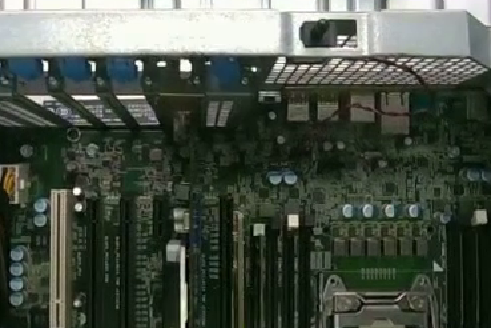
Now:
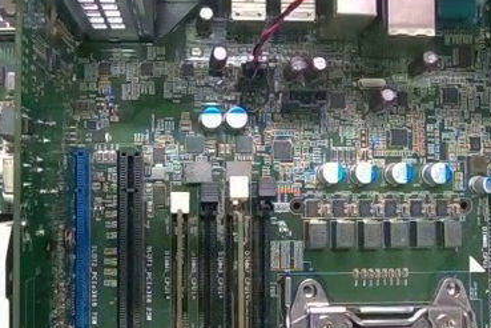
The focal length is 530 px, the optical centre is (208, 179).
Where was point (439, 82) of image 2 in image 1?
[415, 153]
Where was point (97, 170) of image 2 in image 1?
[205, 208]
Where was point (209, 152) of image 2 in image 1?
[273, 197]
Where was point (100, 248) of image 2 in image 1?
[207, 256]
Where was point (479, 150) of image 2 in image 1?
[440, 195]
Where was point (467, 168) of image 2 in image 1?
[432, 207]
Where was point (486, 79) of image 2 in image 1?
[444, 151]
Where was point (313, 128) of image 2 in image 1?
[336, 182]
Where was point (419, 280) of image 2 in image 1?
[402, 276]
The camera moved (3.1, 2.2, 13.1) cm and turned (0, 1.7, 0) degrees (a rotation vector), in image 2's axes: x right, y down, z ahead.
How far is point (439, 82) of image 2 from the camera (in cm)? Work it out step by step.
In image 1: (415, 153)
Lens distortion: small
With the camera's turn undone = (415, 153) rotated by (0, -1.7, 0) degrees = (397, 153)
Parallax in y = 153 - 82 = 71 px
Pixels from centre = 153 - 179 = -26 px
Depth = (focal length × move down - pixels from centre × move ahead) / parallax = (530 × 2.2 - (-26) × 13.1) / 71 = (1166 - (-340.6)) / 71 = 1506.6 / 71 = 21.2 cm
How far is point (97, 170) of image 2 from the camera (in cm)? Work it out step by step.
In image 1: (205, 208)
Lens distortion: small
With the camera's turn undone = (205, 208) rotated by (0, -1.7, 0) degrees = (189, 208)
Parallax in x = 189 - 97 = 92 px
Pixels from centre = 189 - 208 = -19 px
Depth = (focal length × move right - pixels from centre × move ahead) / parallax = (530 × 3.1 - (-19) × 13.1) / 92 = (1643 - (-248.9)) / 92 = 1891.9 / 92 = 20.6 cm
